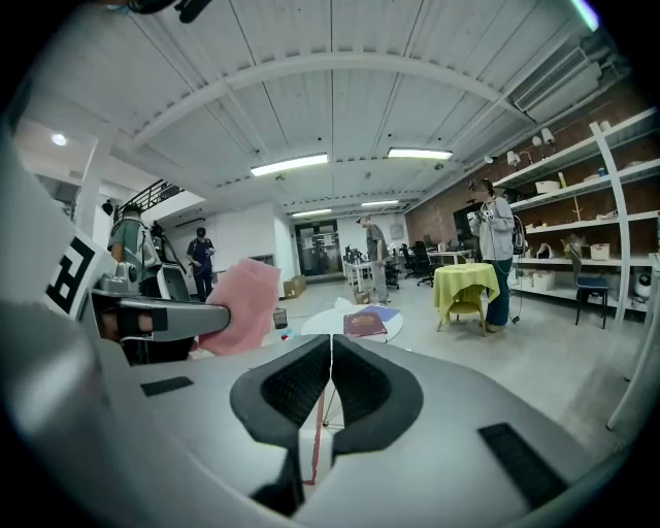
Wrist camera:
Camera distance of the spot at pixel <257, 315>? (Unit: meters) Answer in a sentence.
The distance between the lens and the spot at pixel <257, 315> is 0.17m.
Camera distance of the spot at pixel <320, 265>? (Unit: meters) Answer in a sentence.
The distance between the lens and the spot at pixel <320, 265> is 5.32m.
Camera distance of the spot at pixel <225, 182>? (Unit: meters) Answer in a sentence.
The distance between the lens and the spot at pixel <225, 182> is 2.78m.
